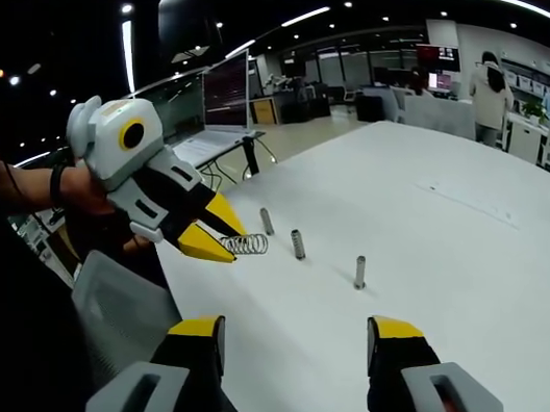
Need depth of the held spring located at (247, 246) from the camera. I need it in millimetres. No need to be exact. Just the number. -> 180
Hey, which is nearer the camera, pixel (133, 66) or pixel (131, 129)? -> pixel (131, 129)
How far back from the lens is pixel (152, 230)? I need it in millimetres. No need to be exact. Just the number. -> 163
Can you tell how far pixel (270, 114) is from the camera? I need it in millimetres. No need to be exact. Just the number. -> 4989
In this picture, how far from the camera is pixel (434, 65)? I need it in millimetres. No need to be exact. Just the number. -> 2002
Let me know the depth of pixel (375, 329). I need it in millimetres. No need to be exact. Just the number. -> 82
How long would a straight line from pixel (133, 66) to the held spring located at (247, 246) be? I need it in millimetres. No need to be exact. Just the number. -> 6218
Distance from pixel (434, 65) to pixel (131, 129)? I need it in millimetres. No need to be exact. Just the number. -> 3564
